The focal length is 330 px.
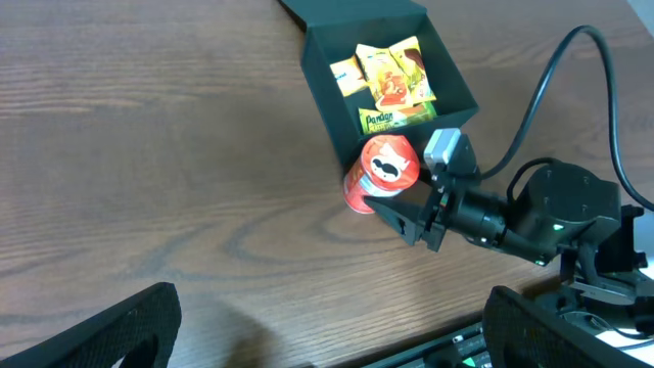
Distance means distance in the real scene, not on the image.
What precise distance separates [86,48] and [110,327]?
531 mm

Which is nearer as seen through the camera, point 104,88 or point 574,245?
point 574,245

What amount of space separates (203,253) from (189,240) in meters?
0.023

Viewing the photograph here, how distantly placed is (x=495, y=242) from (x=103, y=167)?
0.464 meters

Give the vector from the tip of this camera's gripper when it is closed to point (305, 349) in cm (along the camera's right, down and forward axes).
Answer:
(-2.8, 15.8, 29.0)

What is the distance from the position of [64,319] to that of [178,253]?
0.125 meters

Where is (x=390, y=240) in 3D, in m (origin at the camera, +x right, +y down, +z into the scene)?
(0.084, 0.077, 0.454)

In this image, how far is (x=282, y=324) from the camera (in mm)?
389

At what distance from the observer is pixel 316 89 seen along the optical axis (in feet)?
1.612

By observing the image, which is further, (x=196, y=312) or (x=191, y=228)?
(x=191, y=228)

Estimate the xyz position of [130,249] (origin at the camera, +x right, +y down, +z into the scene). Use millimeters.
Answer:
(-230, 76, 380)

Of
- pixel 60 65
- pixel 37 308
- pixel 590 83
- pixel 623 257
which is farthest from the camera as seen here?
pixel 590 83

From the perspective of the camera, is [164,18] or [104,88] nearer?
[104,88]

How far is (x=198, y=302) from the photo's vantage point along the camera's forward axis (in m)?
0.378

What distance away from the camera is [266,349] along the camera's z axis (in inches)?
14.81

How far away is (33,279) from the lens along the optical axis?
0.350 metres

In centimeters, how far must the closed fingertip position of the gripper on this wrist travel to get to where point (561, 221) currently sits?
25.4

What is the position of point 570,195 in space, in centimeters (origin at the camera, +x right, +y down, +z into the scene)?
(20.0, 1.0, 27.2)

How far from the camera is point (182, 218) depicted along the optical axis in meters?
0.405

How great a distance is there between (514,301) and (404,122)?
0.439m

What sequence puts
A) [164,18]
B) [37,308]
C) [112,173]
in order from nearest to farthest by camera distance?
[37,308] → [112,173] → [164,18]

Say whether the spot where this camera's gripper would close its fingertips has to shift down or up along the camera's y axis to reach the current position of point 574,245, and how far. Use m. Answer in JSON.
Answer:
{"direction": "down", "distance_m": 0.023}

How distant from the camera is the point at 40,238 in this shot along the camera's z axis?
0.365 m

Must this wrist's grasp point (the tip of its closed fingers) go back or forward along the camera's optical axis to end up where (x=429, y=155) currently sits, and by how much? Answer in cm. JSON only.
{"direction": "forward", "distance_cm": 22.5}

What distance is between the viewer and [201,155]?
437mm

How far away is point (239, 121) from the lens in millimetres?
467

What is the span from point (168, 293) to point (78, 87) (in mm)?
474
